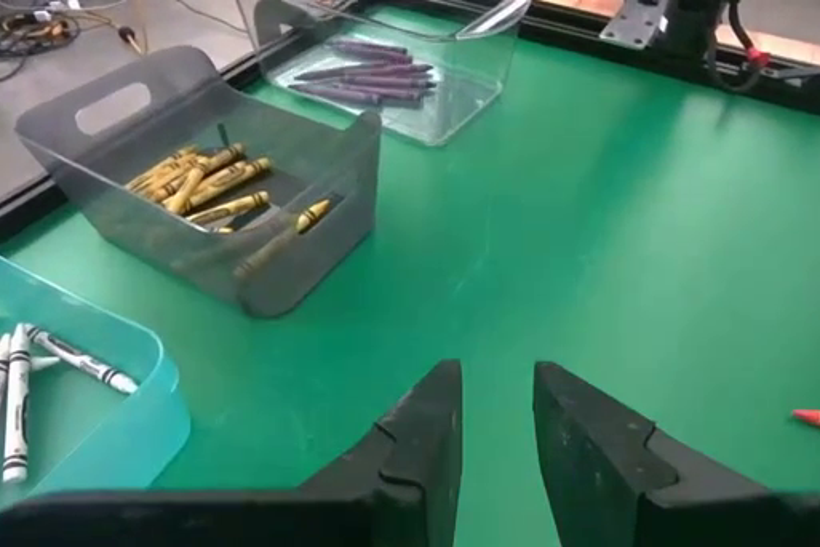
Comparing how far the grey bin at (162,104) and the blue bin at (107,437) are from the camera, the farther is the grey bin.
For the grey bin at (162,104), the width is 21.8 cm.
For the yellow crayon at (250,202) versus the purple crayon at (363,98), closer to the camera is the yellow crayon.
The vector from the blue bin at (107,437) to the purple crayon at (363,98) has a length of 36.9 cm.
